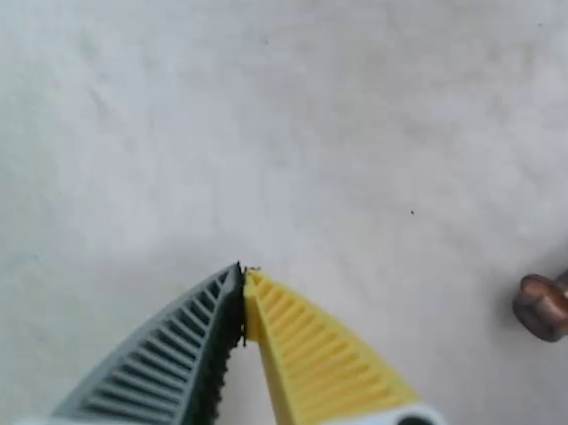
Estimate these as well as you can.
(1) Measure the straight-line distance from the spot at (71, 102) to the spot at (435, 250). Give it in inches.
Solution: I get 5.3 inches.
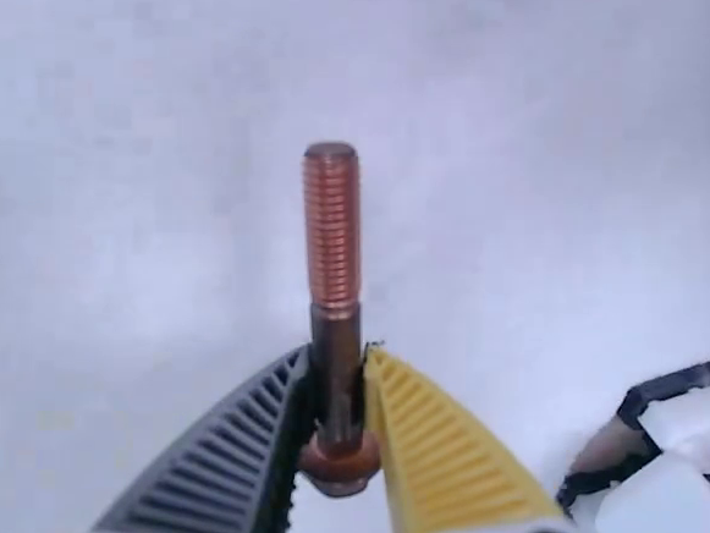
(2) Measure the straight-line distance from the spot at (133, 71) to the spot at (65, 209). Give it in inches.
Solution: I get 1.3 inches.
